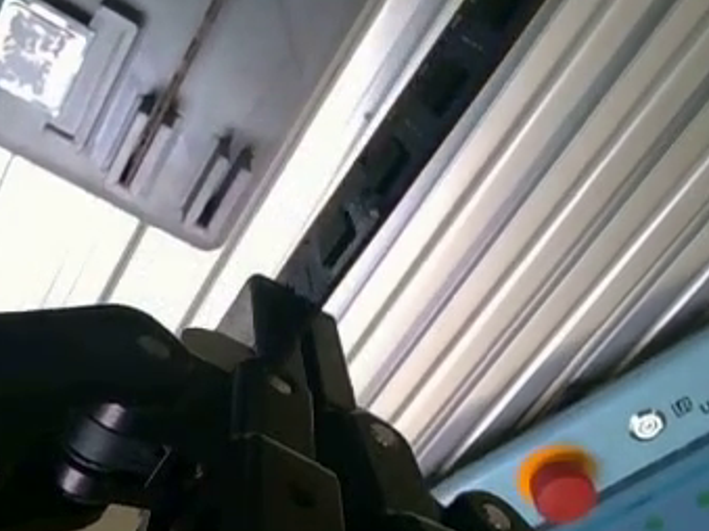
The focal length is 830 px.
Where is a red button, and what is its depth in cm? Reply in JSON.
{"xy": [561, 486], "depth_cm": 38.4}
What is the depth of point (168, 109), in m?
0.34
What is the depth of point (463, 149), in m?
0.36
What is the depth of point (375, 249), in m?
0.38
